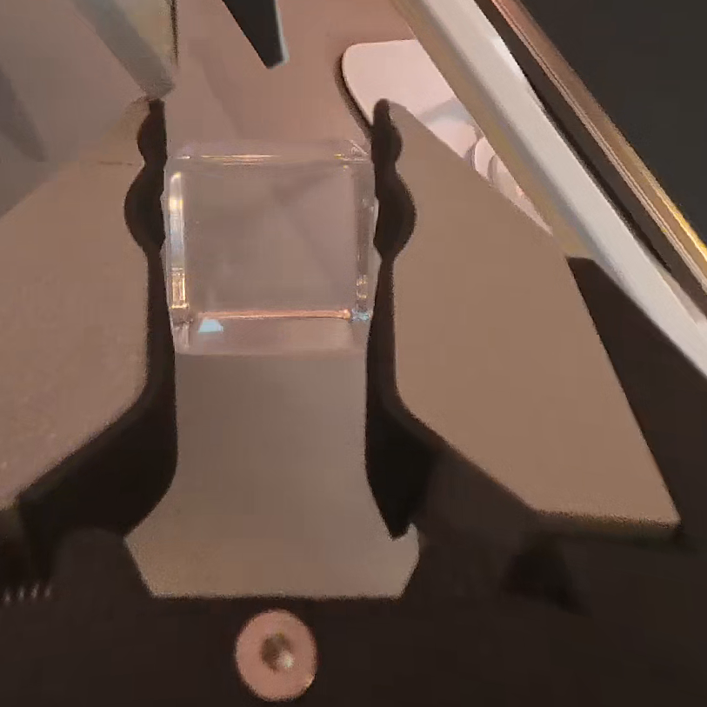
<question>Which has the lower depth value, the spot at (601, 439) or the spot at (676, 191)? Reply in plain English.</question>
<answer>From the camera's viewpoint, the closer of the spot at (601, 439) and the spot at (676, 191) is the spot at (601, 439).</answer>
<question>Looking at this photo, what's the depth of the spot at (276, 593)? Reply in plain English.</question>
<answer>Relative to the camera, the spot at (276, 593) sits at a depth of 0.219 m.</answer>
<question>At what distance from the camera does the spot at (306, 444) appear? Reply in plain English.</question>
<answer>The photo places the spot at (306, 444) at a depth of 0.243 m.</answer>
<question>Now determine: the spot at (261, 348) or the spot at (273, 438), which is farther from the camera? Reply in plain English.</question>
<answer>For the spot at (261, 348) versus the spot at (273, 438), the deeper object is the spot at (273, 438).</answer>
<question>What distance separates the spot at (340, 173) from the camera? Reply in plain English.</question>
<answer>Seen from the camera, the spot at (340, 173) lies at a depth of 0.124 m.</answer>
